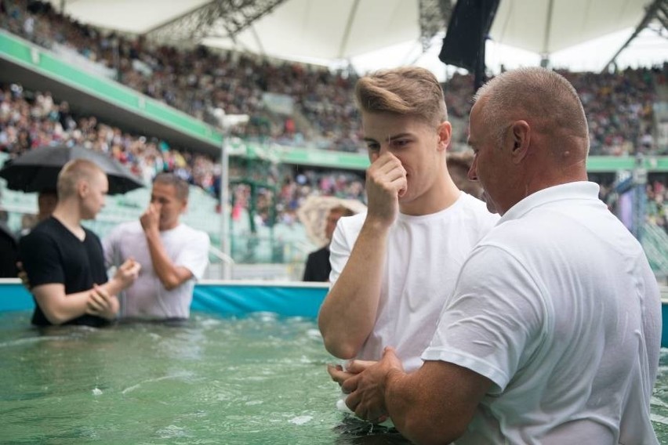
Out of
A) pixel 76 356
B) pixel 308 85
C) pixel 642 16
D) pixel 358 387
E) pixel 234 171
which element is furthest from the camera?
pixel 308 85

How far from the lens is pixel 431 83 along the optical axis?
6.14ft

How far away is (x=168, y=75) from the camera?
25.6 metres

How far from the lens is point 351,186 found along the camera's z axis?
95.1ft

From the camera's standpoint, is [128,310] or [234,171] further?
[234,171]

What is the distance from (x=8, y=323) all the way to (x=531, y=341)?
4.71 m

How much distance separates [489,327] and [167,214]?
390cm

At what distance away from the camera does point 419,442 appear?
129cm

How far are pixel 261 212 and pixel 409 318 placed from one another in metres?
19.4

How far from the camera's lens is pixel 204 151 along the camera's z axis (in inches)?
1132

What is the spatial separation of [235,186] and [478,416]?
2070 centimetres

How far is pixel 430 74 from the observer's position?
1.90 m

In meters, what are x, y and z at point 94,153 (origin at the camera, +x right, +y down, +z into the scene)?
(-2.07, -0.60, 5.58)

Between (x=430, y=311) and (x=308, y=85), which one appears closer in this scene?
(x=430, y=311)

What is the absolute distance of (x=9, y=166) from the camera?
6.02 m

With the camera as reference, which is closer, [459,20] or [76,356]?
[76,356]

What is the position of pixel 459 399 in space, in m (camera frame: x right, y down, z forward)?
(0.23, 0.33, 1.21)

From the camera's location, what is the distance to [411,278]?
1.84 m

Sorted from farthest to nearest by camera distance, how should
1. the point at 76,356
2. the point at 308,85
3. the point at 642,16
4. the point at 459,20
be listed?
the point at 308,85
the point at 642,16
the point at 459,20
the point at 76,356

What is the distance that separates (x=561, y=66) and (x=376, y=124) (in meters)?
20.6

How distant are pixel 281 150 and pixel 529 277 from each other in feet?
86.7

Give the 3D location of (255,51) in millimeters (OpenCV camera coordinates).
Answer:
(-3934, -8553, 32156)

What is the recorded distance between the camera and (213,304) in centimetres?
658
